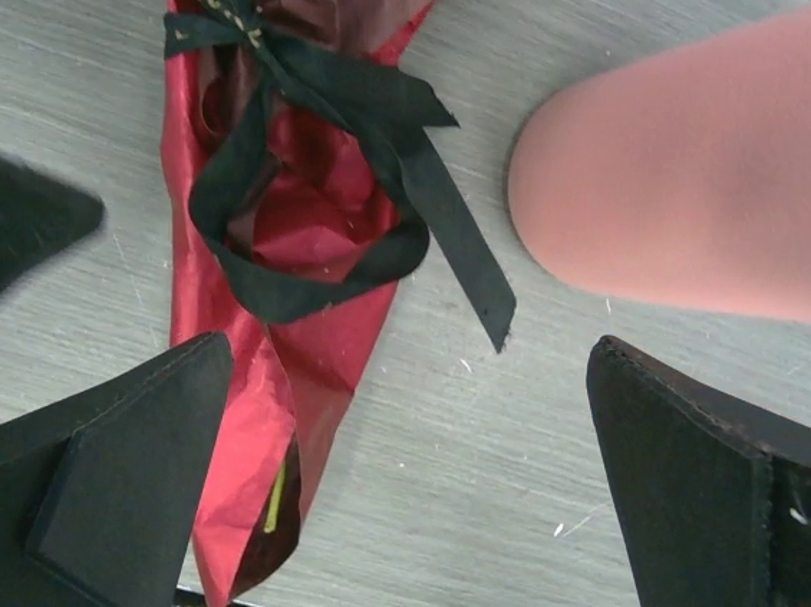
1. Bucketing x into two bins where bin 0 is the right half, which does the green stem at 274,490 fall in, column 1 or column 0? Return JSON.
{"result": "column 1"}
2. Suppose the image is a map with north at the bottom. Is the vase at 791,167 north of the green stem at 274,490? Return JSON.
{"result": "no"}
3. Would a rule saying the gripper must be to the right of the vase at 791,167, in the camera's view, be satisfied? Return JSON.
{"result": "no"}
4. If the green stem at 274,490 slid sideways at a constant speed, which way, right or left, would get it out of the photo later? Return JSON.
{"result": "right"}
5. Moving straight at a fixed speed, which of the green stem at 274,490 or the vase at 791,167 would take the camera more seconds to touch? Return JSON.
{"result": "the green stem"}
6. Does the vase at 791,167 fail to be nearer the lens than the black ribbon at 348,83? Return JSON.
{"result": "no"}
